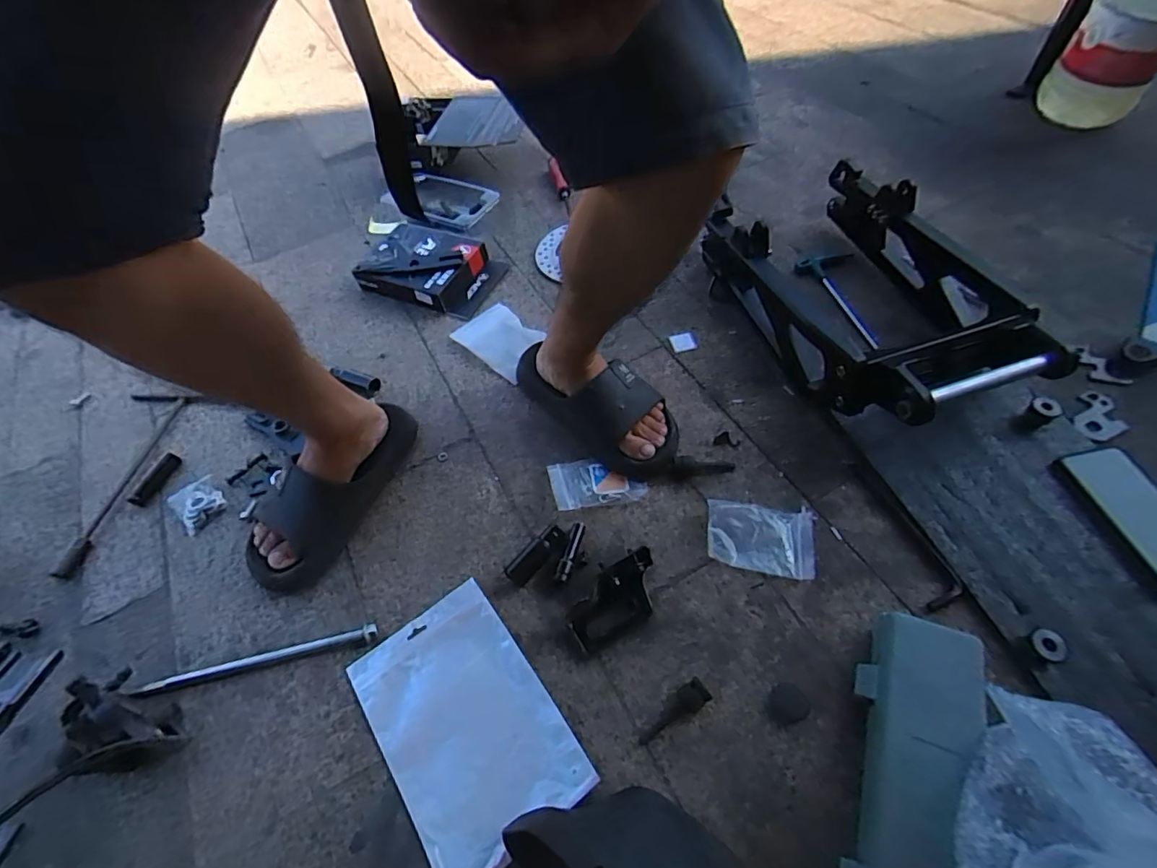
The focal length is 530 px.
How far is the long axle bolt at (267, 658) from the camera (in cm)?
57.5
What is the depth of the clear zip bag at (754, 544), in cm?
61.4
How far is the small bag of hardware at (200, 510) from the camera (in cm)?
69.5
